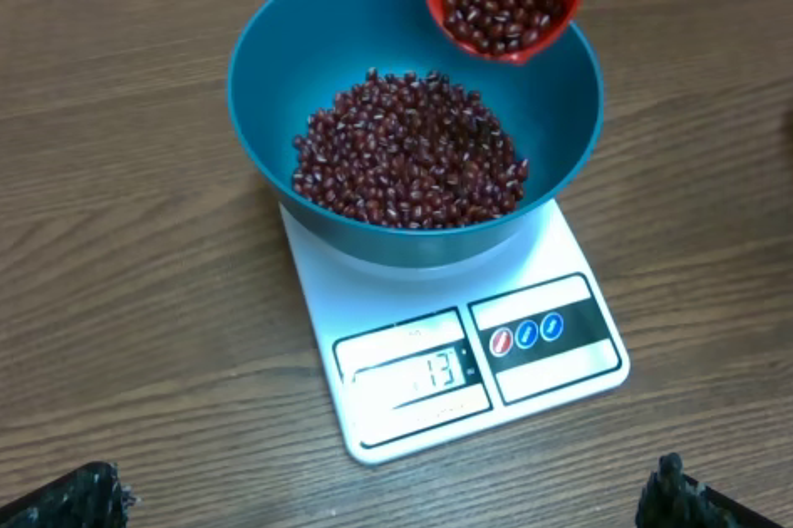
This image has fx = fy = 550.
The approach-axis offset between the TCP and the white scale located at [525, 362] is 16.5 cm.
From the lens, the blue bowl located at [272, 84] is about 27.1 cm away.
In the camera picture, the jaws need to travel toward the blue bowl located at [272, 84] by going up.
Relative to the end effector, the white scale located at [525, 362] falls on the right.
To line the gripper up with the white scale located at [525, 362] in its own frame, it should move 6.9 cm to the right and 7.7 cm down.
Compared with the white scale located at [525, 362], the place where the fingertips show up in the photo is lower.
